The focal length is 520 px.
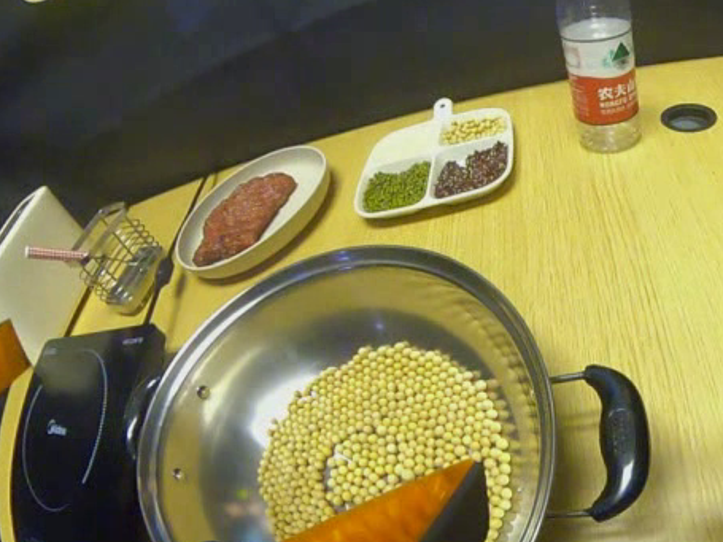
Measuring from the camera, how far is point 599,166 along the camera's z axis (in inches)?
14.61

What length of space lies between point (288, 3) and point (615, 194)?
42.9cm

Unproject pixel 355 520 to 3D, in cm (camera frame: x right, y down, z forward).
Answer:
(-0.8, 7.0, 11.8)

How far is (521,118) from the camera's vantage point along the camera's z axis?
18.87 inches

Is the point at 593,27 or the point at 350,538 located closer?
the point at 350,538

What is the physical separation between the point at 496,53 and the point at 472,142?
0.455 feet

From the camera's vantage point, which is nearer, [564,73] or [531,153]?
[531,153]

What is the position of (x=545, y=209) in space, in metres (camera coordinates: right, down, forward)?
(0.137, -0.053, 0.362)

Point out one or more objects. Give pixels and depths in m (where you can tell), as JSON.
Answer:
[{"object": "pot", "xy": [336, 375], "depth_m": 0.337}, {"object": "cooktop", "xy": [73, 439]}]

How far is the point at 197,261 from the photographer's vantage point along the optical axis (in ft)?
1.70

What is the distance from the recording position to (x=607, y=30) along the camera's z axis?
0.31 m

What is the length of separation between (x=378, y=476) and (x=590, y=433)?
4.75 inches

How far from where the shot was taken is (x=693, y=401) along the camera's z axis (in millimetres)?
206

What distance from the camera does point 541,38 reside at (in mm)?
469

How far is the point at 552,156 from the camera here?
41.0 centimetres

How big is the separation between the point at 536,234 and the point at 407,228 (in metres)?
0.12

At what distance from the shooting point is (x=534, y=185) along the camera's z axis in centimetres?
39.0

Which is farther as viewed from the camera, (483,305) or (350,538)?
(483,305)
